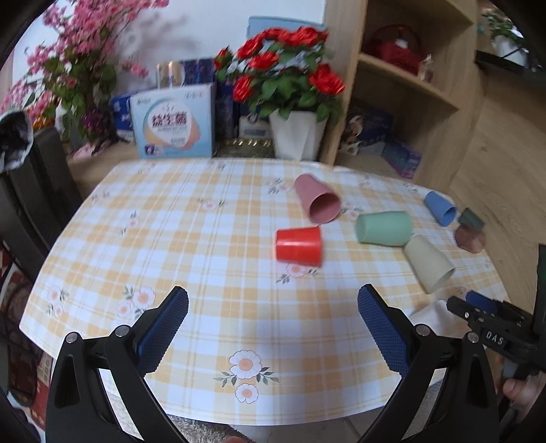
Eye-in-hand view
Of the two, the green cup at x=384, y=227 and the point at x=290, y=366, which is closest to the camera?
The point at x=290, y=366.
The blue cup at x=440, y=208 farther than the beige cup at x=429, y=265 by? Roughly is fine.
About 6 inches.
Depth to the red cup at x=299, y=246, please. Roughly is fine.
About 12 inches.
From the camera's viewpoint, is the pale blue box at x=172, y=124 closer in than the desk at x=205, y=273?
No.
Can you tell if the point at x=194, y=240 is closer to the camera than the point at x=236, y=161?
Yes.
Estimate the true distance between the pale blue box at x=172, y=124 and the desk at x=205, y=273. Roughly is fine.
About 20 inches.
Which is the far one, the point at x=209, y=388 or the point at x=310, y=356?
The point at x=310, y=356.
